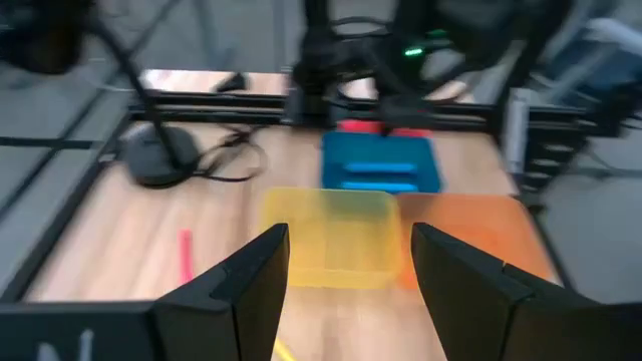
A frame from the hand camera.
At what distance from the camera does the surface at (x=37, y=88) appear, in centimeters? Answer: About 211.1 cm
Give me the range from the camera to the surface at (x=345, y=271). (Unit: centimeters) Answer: About 40.0 cm
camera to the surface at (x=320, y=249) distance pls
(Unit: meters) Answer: About 0.477 m
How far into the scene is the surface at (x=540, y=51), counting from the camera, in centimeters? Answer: About 52.6 cm
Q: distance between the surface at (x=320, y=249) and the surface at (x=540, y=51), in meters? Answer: About 0.479 m
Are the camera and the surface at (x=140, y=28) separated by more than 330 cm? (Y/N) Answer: N
